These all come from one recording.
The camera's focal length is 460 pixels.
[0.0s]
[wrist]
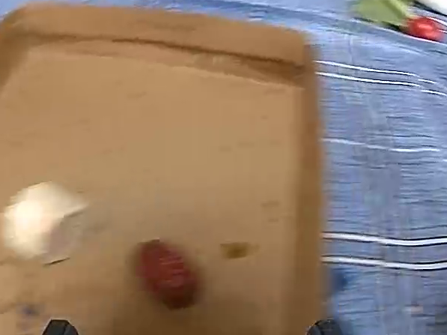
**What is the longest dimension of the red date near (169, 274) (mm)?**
Approximately 33mm.

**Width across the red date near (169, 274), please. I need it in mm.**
Approximately 21mm.

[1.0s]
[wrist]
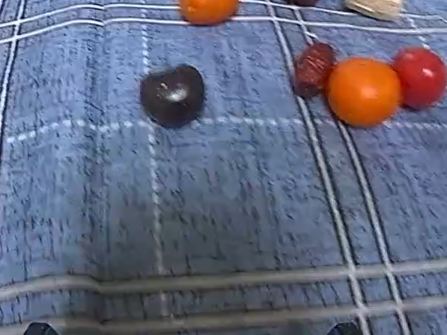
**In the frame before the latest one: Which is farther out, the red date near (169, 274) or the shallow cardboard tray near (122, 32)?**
The shallow cardboard tray.

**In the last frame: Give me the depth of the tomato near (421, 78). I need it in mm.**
Approximately 183mm.

